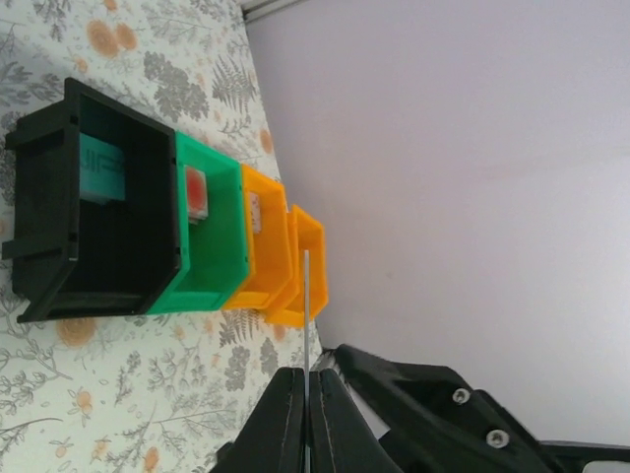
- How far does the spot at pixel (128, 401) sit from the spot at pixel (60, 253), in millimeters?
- about 190 mm
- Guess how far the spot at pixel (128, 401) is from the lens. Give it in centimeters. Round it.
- about 41 cm
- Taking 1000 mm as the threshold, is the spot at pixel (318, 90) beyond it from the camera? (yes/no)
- no
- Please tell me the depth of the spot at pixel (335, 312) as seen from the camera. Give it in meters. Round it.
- about 0.92 m
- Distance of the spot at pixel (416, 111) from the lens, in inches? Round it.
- about 31 in
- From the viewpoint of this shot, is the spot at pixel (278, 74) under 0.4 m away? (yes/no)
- no
